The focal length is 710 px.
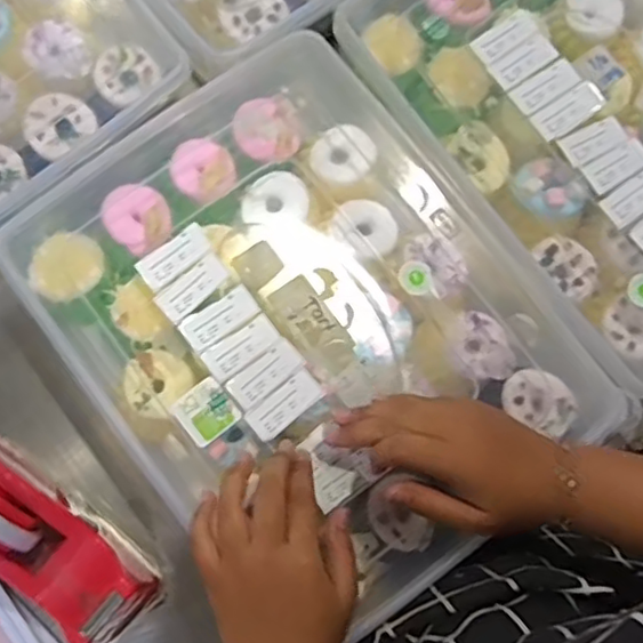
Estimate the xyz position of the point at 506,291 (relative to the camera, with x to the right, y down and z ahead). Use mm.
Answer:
(126, -18, 508)

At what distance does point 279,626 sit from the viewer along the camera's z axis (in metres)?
0.382

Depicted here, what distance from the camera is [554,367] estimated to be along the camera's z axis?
504 mm

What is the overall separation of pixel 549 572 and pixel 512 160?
0.988 feet

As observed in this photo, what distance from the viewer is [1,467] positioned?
0.422 m

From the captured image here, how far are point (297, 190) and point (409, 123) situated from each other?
91 mm

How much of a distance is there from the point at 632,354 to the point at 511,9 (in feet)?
0.929

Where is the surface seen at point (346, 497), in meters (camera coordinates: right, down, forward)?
(0.015, 0.116, 0.452)

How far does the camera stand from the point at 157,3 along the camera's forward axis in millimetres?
526

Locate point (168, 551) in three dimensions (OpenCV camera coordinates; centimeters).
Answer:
(-11.3, 16.9, 49.3)

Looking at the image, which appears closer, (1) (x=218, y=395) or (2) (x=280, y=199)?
(1) (x=218, y=395)

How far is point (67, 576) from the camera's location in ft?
1.378

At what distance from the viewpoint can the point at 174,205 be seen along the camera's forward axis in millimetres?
520

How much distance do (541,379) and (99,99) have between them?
0.374m

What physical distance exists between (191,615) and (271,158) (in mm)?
340

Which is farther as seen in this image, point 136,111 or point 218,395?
point 136,111

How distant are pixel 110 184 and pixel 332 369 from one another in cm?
21.6

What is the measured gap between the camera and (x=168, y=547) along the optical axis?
49.4 centimetres

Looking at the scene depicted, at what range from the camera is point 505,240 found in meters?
0.506

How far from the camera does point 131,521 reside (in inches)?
19.45
